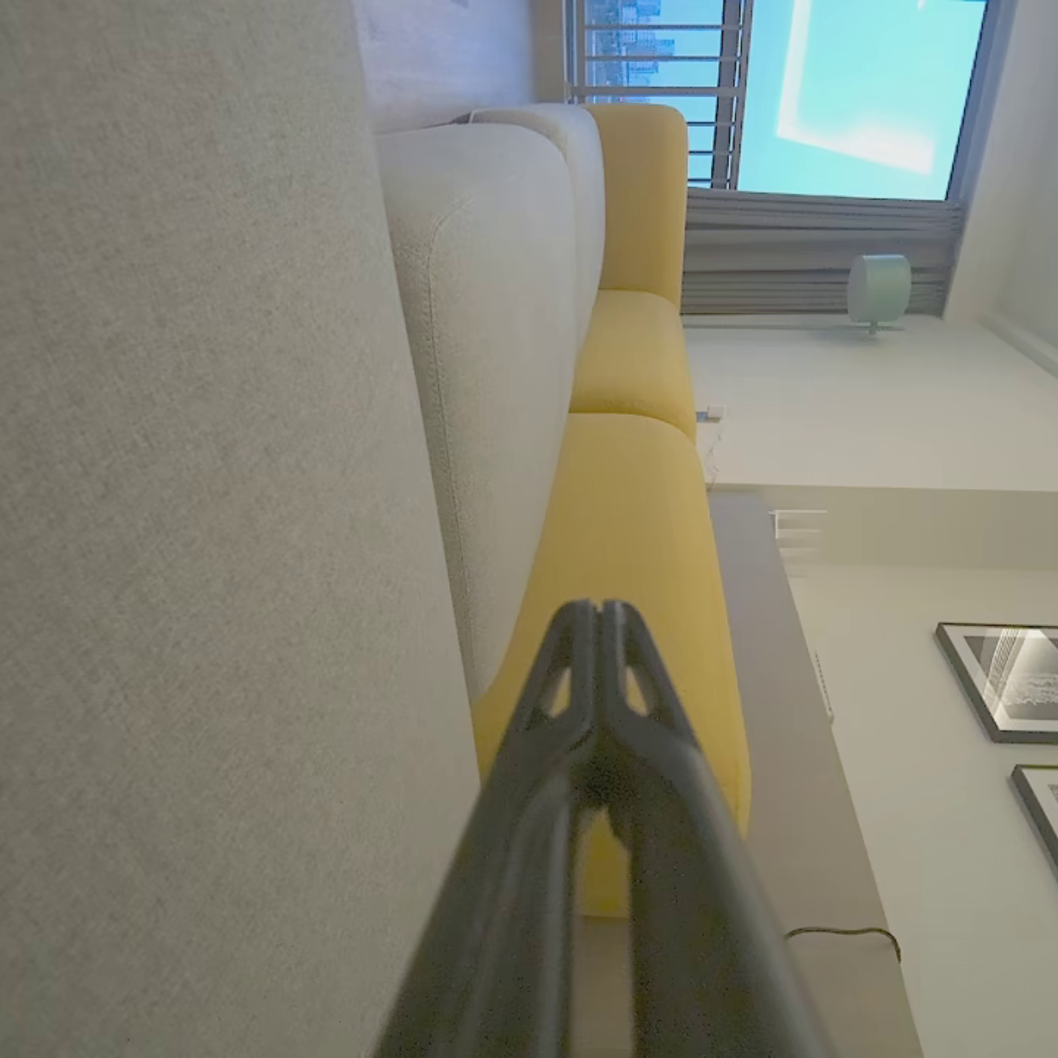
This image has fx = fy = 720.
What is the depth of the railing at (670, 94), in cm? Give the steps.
Real span ≈ 82.5 cm
Edge pixels: (569, 94), (744, 94)
Span in the image = 744 - 569 = 175 px
Depth = focal length × real span / span in the image = 720 × 82.5 / 175 = 339.4 cm
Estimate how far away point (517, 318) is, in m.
0.824
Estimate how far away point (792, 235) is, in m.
3.463
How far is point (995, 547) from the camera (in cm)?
215.7
